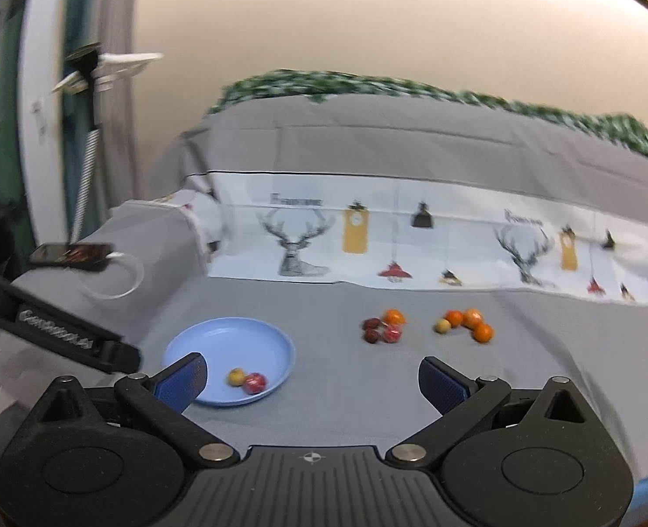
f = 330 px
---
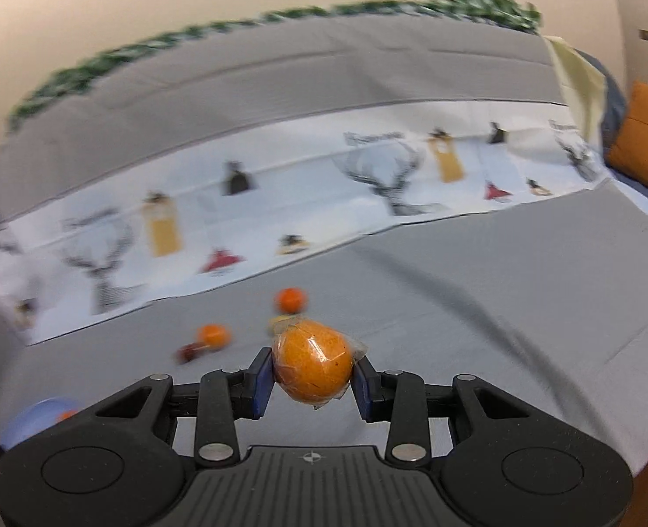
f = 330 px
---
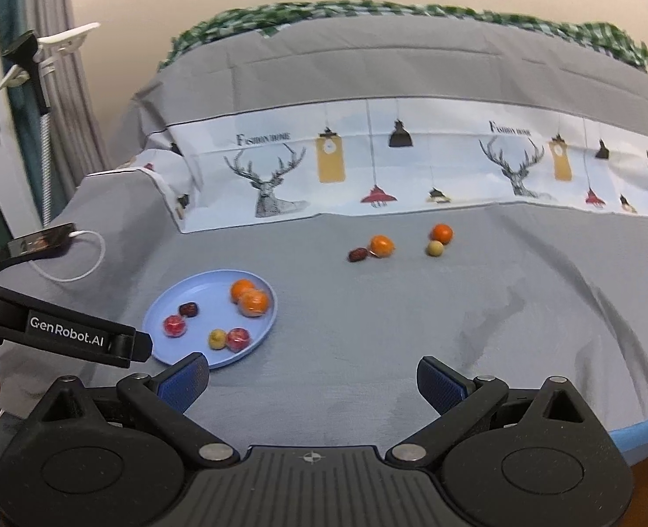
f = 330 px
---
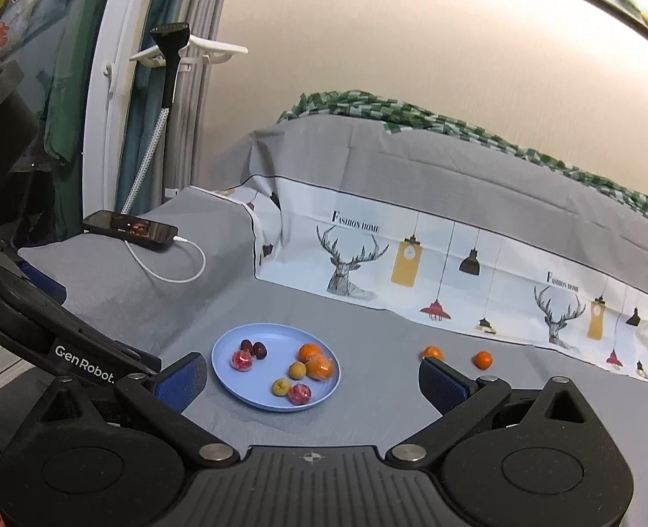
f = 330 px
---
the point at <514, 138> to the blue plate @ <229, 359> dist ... 1.01 m
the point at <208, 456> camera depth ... 0.05 m
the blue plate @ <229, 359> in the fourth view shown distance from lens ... 0.49 m
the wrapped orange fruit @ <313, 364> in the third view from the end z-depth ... 0.12 m
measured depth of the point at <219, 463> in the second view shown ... 0.05 m
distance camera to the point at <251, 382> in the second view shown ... 0.10 m
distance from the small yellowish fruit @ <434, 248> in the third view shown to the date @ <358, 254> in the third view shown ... 0.13 m
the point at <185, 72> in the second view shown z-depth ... 0.54 m
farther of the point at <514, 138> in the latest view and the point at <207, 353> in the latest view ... the point at <514, 138> in the latest view
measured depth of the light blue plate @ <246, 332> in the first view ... 0.54 m
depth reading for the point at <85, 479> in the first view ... 0.04 m
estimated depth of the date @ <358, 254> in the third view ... 0.55 m
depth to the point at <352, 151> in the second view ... 0.64 m
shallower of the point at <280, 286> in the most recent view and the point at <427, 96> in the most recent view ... the point at <280, 286> in the most recent view
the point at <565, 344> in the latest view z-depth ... 0.70 m
